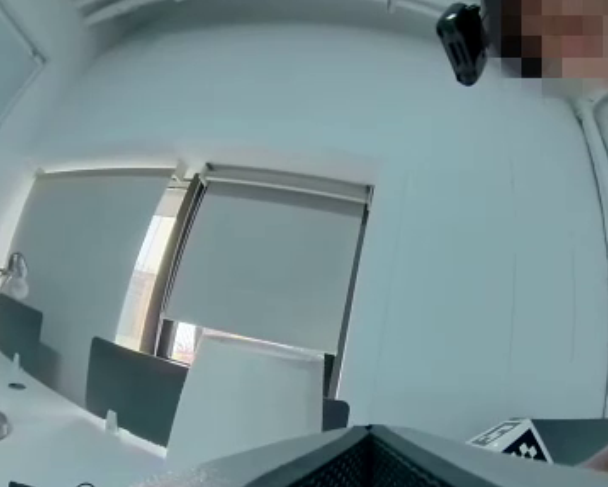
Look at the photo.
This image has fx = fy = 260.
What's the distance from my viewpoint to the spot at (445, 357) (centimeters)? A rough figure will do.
61
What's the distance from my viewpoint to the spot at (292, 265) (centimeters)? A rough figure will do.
95
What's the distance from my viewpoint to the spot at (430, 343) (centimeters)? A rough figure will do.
63
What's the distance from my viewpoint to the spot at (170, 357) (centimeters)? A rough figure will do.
105
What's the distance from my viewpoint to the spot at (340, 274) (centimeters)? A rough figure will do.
91
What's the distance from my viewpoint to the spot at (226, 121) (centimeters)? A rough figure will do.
105
